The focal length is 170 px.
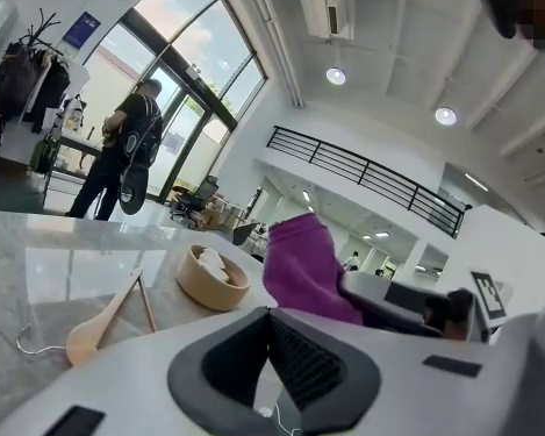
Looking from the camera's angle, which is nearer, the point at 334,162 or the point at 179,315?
the point at 179,315

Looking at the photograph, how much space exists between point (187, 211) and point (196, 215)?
228mm

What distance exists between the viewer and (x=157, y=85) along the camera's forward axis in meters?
1.210

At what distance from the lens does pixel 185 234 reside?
0.805 m

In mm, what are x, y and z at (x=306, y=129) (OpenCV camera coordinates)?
(1105, -2865, 5325)

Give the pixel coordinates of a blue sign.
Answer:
(86, 30)

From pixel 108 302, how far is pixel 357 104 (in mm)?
6765

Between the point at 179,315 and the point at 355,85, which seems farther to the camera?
the point at 355,85

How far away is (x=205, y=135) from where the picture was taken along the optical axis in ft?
12.951

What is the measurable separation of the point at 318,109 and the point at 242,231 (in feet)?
17.489

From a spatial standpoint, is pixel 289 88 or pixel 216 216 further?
pixel 289 88

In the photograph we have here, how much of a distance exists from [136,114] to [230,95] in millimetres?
3748

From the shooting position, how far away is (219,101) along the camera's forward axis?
11.986 feet

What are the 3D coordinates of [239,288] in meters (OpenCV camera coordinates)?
(-0.081, 0.178, 0.415)

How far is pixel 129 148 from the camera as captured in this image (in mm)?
1085

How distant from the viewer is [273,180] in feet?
23.412

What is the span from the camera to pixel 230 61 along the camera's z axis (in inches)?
130.48

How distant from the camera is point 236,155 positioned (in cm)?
473.2
